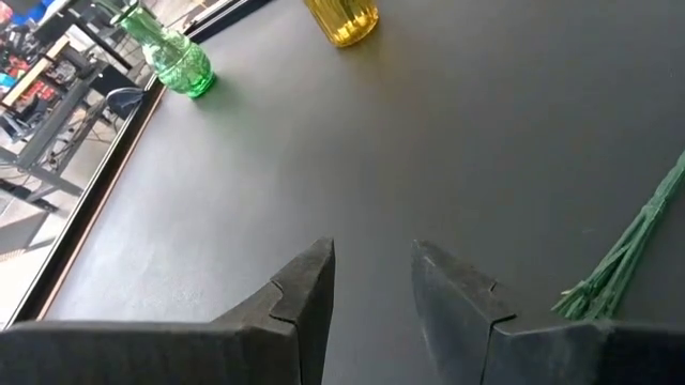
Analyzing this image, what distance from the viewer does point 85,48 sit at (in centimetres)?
383.2

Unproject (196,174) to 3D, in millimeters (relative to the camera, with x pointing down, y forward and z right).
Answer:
(-24, 399, -171)

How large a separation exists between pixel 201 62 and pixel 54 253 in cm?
33.0

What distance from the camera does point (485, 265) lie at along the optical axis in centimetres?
18.0

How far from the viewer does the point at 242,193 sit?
331 millimetres

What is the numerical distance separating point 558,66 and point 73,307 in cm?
51.2

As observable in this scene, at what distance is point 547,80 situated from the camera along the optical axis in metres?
0.222

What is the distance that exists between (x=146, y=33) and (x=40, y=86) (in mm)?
4157

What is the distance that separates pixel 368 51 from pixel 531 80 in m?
0.172

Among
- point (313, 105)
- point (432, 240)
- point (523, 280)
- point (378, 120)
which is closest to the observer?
point (523, 280)

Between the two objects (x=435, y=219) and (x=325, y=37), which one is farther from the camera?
(x=325, y=37)

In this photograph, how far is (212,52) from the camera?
24.22 inches

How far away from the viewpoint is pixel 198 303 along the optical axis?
0.278 m

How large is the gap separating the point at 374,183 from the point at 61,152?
176.47 inches

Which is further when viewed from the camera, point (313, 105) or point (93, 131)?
point (93, 131)

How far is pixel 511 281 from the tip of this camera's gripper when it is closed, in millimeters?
97

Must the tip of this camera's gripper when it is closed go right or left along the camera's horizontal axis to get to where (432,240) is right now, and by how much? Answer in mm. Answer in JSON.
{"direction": "right", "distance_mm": 42}

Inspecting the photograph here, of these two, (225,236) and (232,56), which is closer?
(225,236)

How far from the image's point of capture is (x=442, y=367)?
81 mm

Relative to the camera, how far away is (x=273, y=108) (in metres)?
0.391

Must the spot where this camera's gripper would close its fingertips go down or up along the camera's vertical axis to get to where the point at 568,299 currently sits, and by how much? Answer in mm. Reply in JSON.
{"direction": "down", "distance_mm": 28}

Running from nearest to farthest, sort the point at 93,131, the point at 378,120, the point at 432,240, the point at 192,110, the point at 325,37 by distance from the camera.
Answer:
the point at 432,240 → the point at 378,120 → the point at 325,37 → the point at 192,110 → the point at 93,131

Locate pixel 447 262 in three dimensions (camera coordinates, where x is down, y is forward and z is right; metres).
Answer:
(0.017, 0.086, 0.026)

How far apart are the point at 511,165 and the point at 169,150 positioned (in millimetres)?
442

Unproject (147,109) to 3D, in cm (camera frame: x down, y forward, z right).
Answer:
(-15.5, 62.1, -35.6)

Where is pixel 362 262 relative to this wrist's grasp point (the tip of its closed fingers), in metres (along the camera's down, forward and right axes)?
(0.023, 0.110, 0.001)

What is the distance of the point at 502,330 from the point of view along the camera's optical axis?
56mm
